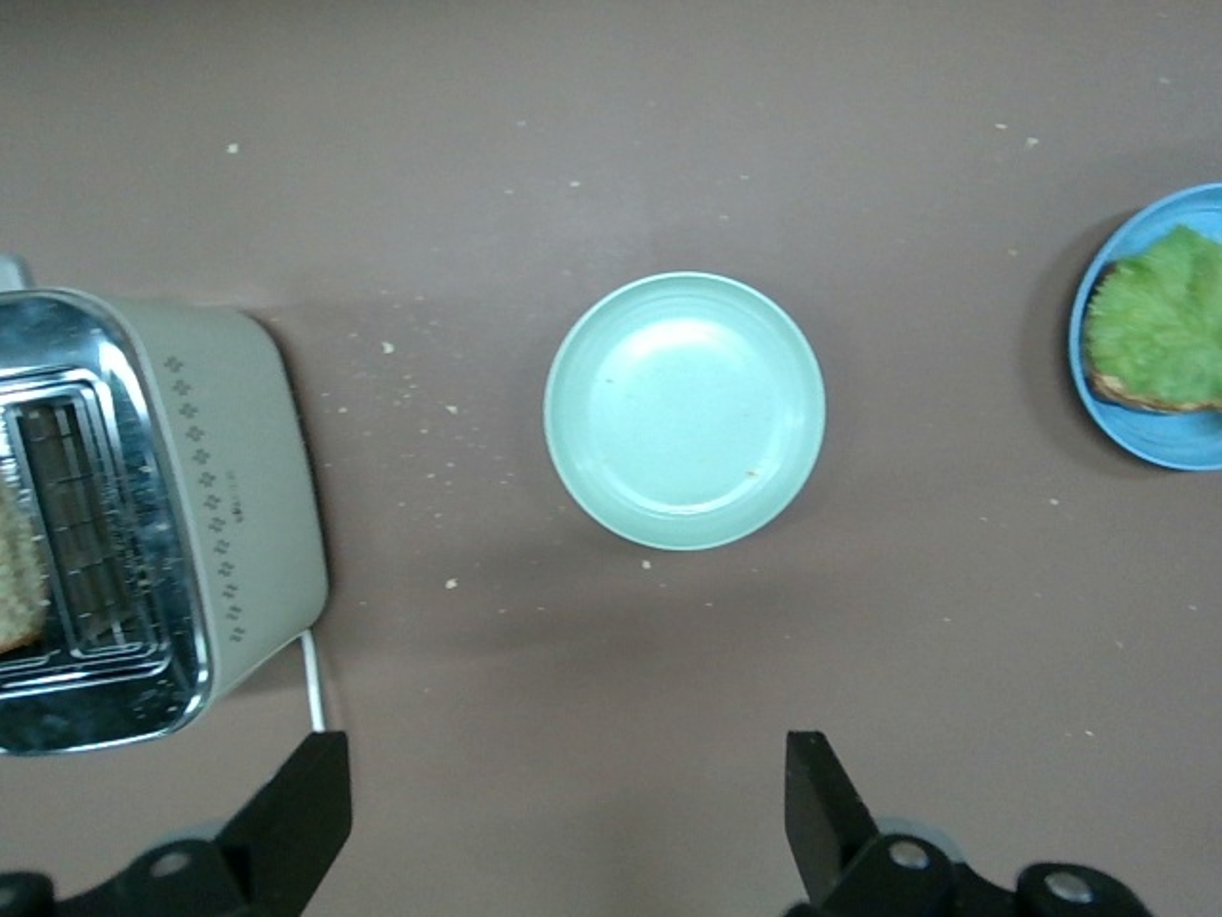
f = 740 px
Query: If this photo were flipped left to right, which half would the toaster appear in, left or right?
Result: Right.
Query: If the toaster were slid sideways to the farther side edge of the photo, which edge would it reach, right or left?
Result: Right.
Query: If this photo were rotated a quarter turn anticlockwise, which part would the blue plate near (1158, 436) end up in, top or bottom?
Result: Top.
